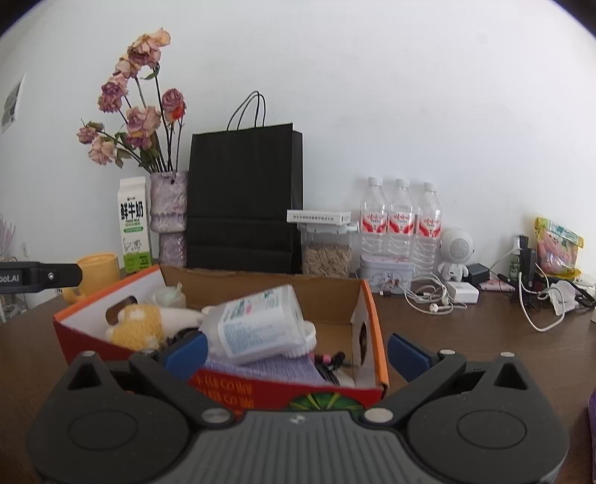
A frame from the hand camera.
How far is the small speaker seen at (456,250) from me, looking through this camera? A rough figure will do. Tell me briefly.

Roughly 54 cm.

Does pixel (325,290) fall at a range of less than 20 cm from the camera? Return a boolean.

false

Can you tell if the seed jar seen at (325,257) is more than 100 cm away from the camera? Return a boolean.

false

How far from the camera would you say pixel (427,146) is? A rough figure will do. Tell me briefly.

55 cm from the camera.

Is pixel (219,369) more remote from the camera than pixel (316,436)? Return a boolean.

true

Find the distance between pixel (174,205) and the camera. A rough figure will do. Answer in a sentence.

The camera is 60 cm from pixel (174,205).

